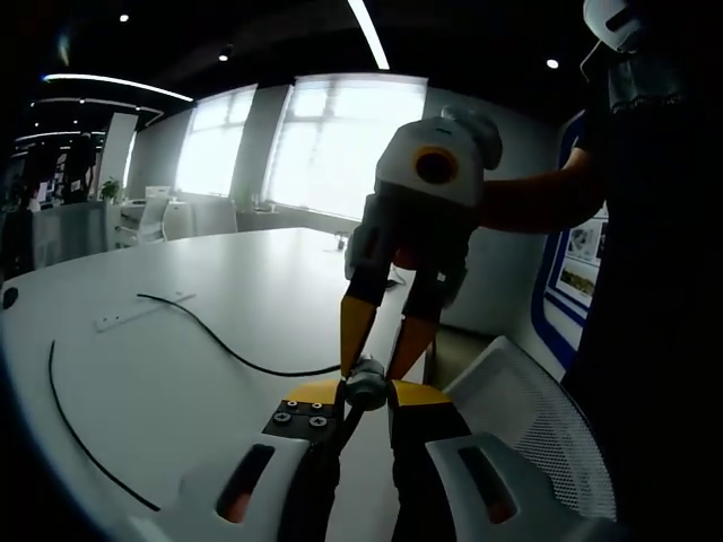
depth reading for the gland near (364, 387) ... 0.1 m
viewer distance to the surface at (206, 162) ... 3.1 m
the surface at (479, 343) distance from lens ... 2.5 m
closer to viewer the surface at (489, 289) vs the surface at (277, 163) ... the surface at (489, 289)
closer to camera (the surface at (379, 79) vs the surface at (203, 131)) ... the surface at (379, 79)
